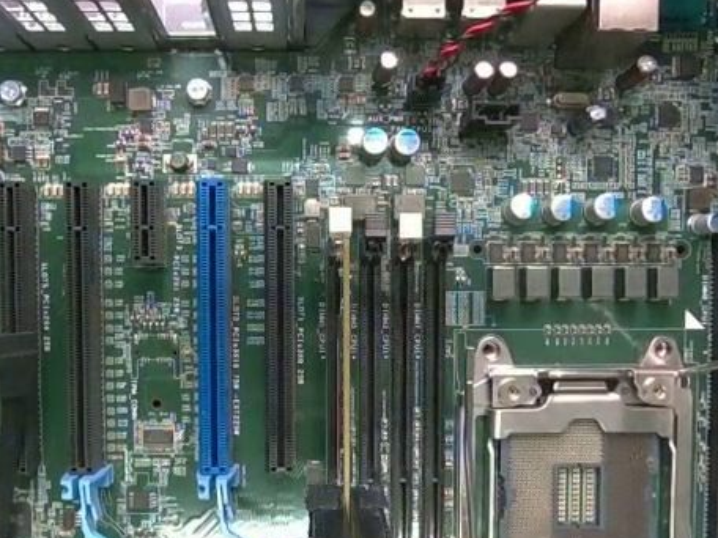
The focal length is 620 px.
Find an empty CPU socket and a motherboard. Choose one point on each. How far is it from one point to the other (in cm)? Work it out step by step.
Empty CPU socket: at (581, 482), depth ≈ 20.1 cm
Motherboard: at (205, 118), depth ≈ 19.7 cm
Offset across the image ≈ 16.9 cm
Depth offset = 20.1 - 19.7 = 0.4 cm
Total distance = √(offset across the image² + depth offset²) = √(16.9² + 0.4²) = 16.9 cm
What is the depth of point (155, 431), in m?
0.20
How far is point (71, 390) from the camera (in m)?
0.19
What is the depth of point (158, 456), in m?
0.20
